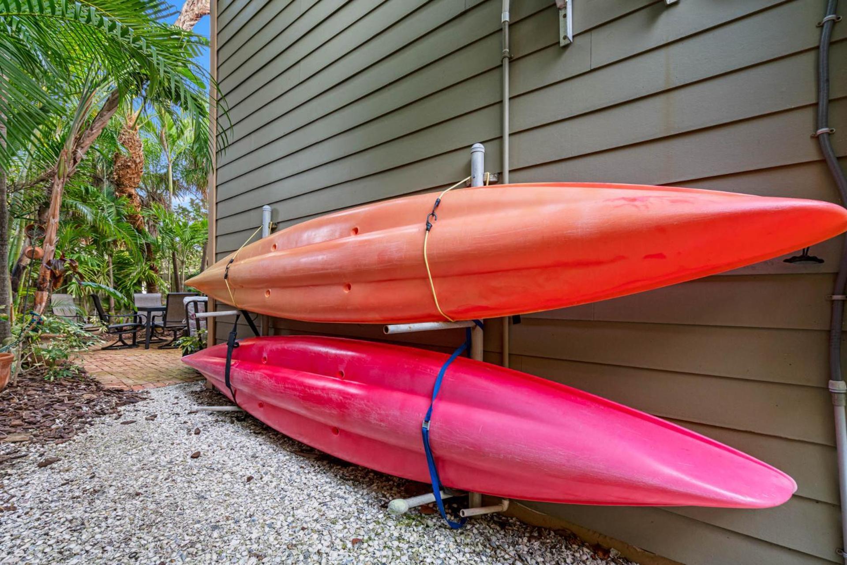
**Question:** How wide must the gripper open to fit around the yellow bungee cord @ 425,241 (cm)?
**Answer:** 0.8 cm

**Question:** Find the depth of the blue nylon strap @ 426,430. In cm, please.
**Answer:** 181.0 cm

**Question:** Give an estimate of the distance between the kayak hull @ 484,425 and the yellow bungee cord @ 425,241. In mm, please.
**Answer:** 856 mm

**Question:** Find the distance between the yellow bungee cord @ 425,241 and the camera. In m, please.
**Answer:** 1.846 m

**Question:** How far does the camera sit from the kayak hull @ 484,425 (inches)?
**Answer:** 68.0 in

